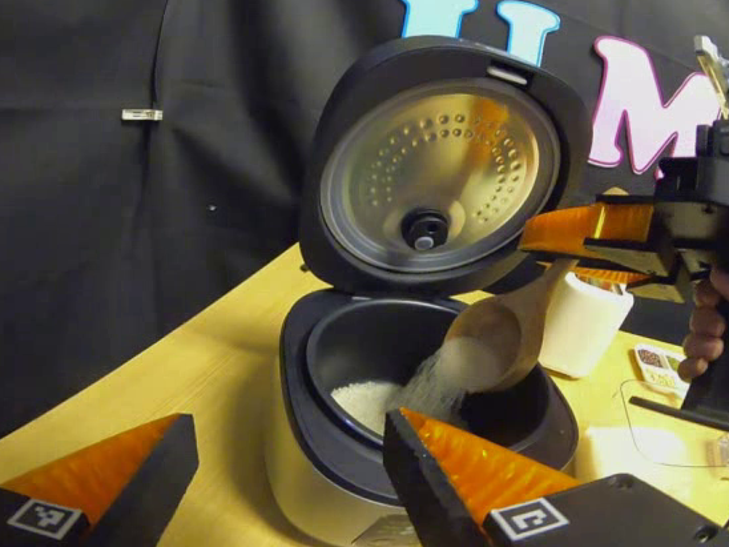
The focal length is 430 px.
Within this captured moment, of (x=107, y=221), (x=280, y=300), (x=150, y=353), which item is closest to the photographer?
(x=150, y=353)

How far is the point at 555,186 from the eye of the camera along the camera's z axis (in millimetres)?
340

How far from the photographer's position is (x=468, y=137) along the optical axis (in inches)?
11.92

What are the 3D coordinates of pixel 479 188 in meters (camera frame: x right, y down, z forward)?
(0.099, -0.079, 0.345)

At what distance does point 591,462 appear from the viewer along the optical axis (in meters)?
0.377

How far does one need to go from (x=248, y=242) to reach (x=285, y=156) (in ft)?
0.807

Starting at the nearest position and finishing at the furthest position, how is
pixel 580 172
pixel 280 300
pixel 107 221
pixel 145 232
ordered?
pixel 580 172
pixel 280 300
pixel 107 221
pixel 145 232

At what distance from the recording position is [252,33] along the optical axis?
741 millimetres

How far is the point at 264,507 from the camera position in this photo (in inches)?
11.80

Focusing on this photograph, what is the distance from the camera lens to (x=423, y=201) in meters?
0.350

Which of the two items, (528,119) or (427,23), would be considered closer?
(528,119)

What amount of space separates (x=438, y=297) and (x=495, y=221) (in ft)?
0.324

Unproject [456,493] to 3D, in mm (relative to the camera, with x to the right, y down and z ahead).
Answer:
(26, 64, 95)

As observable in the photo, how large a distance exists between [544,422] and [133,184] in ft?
2.954

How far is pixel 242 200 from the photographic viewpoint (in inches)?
35.35

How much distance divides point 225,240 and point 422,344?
0.683 m

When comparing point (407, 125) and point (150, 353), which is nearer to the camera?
point (407, 125)

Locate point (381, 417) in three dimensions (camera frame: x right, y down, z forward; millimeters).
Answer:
(20, 153, 379)

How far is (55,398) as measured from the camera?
742 mm

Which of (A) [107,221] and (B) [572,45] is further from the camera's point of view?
(A) [107,221]

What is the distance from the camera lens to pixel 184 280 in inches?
37.52

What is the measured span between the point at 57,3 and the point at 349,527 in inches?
34.23

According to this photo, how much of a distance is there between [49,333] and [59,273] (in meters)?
0.152
